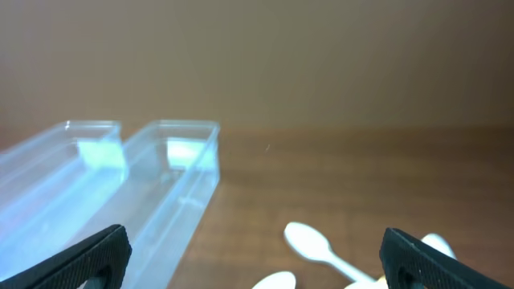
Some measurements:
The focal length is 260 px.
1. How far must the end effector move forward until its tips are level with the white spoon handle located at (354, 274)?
13.2cm.
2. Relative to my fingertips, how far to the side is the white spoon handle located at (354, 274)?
Right by 11.1cm.
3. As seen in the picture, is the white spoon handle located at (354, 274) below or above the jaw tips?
Below.
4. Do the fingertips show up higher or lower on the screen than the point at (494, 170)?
Lower.
